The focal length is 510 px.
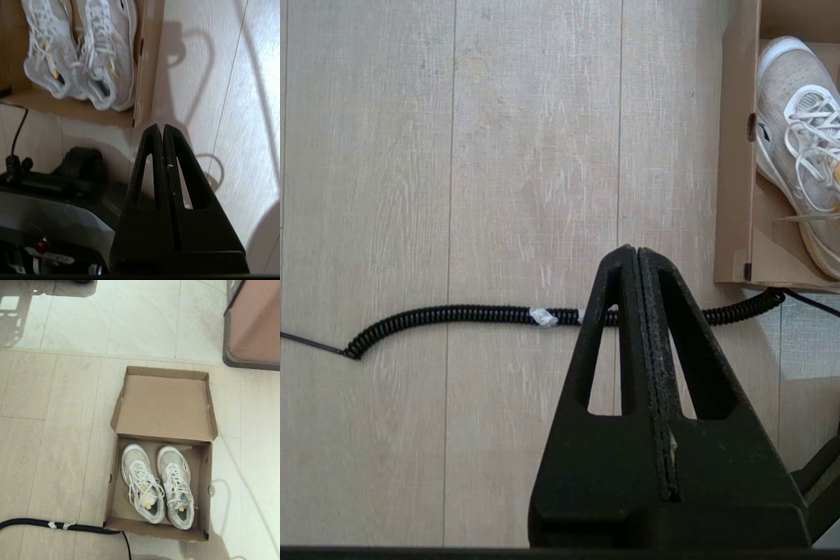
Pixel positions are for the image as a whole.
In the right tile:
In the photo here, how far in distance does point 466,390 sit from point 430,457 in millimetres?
94

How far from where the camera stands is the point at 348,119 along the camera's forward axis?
653mm

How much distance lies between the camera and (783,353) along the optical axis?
24.69 inches

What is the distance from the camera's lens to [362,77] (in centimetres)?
65.4

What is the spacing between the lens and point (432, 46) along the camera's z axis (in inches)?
25.71

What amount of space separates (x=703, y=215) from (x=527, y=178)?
8.95 inches

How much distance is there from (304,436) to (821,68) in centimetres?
76.6

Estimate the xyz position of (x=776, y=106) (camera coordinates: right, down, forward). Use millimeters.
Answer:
(251, -202, 575)

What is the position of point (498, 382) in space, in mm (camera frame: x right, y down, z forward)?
(-77, 128, 639)

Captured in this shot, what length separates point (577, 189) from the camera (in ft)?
2.110

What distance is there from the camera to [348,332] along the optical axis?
64.8cm

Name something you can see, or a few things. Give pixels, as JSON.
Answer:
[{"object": "coiled cable", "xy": [467, 315]}]

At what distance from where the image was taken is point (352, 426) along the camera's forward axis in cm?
64.5

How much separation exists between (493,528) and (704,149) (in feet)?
1.791

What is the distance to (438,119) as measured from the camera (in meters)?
0.650
